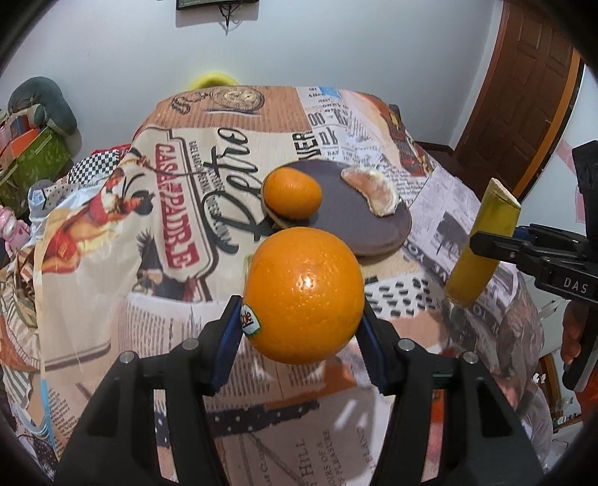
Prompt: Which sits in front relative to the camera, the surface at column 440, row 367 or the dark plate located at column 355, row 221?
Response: surface at column 440, row 367

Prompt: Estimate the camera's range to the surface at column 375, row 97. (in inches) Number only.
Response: 22

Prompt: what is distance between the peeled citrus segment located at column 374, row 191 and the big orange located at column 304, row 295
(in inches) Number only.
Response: 10

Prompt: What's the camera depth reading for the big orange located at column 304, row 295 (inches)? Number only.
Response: 3

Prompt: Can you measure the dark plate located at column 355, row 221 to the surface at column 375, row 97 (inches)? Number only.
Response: 20

